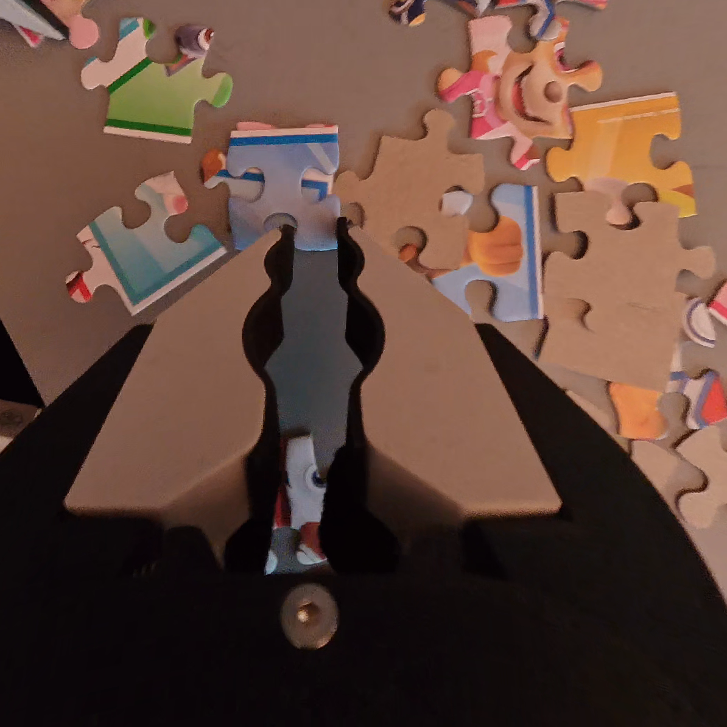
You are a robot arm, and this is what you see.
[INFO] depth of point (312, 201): 152 millimeters
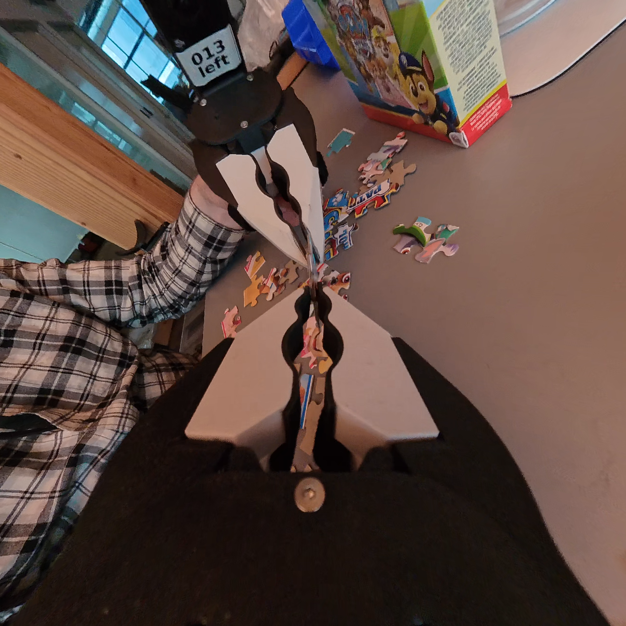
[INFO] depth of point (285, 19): 548 millimeters
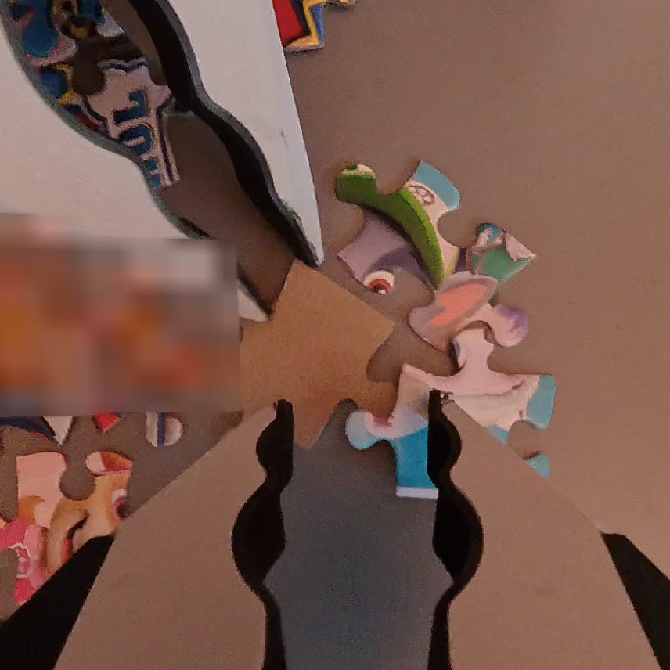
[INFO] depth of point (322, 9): 185 millimeters
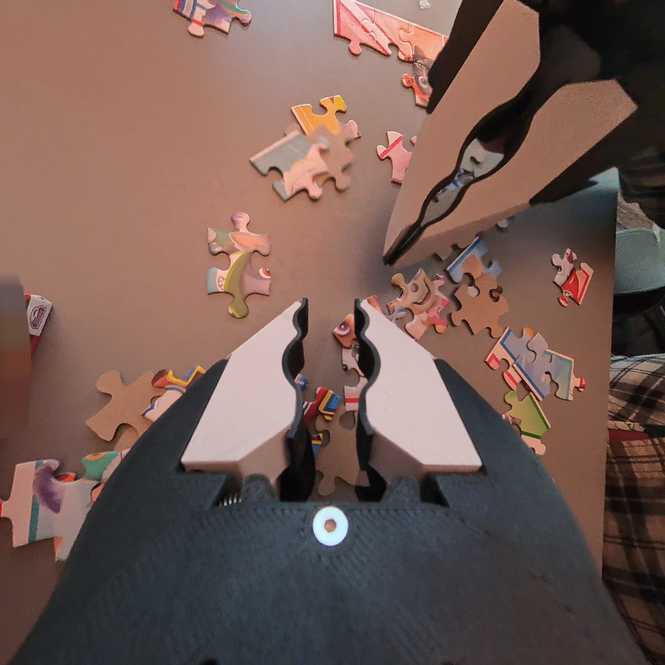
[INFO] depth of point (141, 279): 145 millimeters
